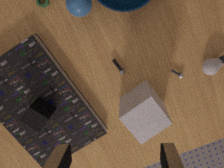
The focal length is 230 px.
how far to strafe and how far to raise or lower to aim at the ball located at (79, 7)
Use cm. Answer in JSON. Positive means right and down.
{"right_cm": -6.9, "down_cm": -10.5}
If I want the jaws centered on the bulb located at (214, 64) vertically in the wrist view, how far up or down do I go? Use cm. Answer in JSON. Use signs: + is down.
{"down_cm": -0.6}
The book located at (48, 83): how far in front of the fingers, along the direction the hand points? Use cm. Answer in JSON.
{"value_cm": 26.8}
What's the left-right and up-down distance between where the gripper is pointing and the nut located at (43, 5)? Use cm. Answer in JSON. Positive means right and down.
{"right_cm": -13.5, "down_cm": -10.8}
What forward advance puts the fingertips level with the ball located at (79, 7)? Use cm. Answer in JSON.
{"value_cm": 24.6}
